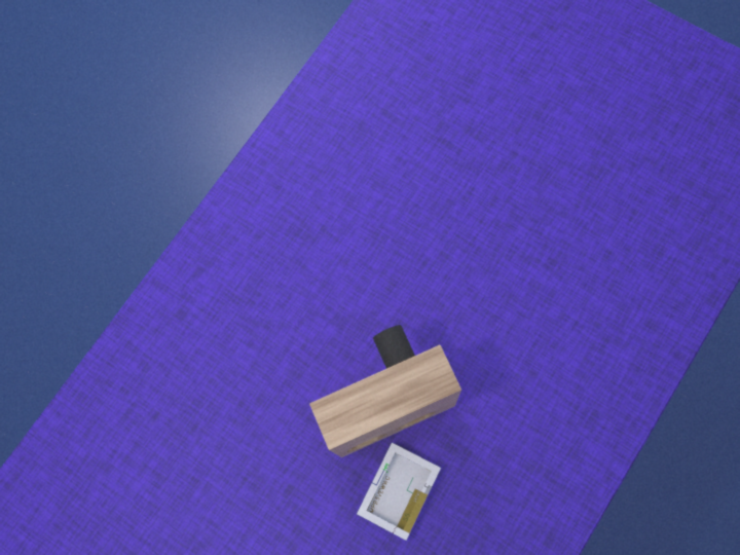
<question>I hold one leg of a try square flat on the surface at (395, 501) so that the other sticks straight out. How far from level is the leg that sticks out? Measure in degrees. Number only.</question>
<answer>90</answer>
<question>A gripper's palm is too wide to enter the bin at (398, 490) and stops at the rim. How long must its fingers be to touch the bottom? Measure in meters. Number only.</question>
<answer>0.014</answer>
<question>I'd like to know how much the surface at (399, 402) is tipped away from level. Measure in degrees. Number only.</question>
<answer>0</answer>
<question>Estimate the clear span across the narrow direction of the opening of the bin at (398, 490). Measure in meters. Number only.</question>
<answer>0.041</answer>
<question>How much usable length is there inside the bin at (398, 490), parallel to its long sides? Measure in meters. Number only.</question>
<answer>0.065</answer>
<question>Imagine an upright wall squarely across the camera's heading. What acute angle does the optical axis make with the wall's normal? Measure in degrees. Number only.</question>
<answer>74</answer>
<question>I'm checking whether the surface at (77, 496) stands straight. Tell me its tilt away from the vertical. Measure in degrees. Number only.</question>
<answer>90</answer>
